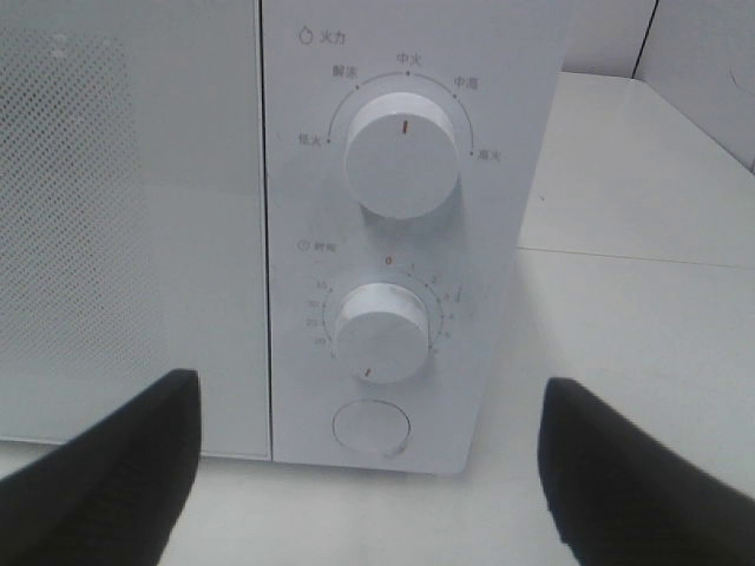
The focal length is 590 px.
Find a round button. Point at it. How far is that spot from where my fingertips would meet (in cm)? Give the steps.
Where the fingertips would meet: pixel (379, 414), depth: about 12.0 cm
Round button: pixel (402, 153), depth: about 18.4 cm
Forward = object depth - fingertip depth = 18.4 - 12.0 = 6.4 cm
Right of the fingertips: about 0.7 cm
Down from the fingertips: about -6.5 cm
Distance = sqrt(forward^2 + right^2 + down^2) = sqrt(6.4^2 + 0.7^2 + (-6.5)^2) = 9.1 cm
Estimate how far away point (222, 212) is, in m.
0.22
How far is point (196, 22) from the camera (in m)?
0.18
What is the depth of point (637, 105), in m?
0.88
